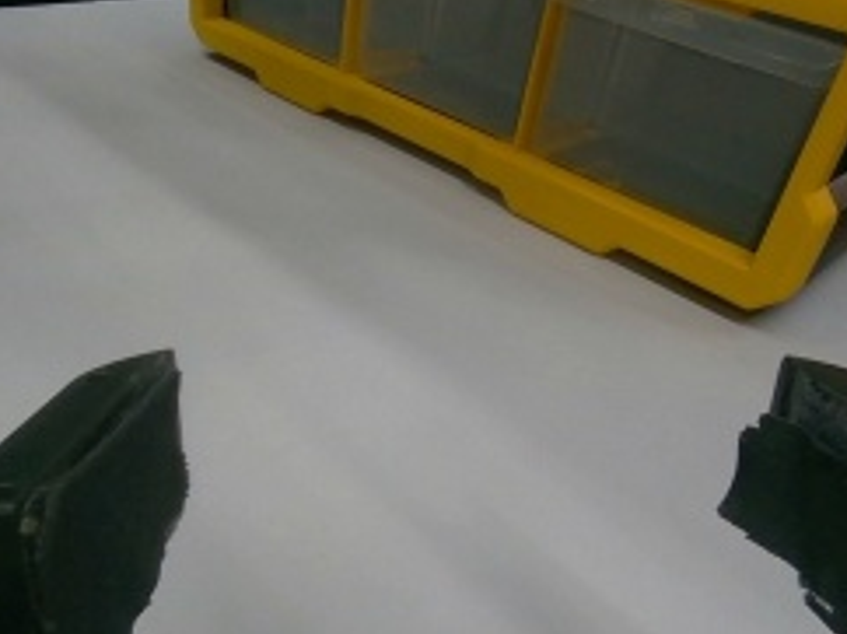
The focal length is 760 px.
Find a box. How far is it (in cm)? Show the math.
Position in the image: (687, 82)
Endpoints: (557, 44), (798, 147)
Span in pixels = sqrt((798 - 557)**2 + (147 - 44)**2) = 262 px
Actual span ~ 10.8 cm
Depth = focal length * actual span / span in pixels = 760 * 10.8 / 262 = 31.3 cm
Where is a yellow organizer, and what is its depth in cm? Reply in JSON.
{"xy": [635, 75], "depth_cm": 30.5}
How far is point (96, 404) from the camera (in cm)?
8.0
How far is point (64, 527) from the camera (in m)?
0.067
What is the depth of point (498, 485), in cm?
21.7
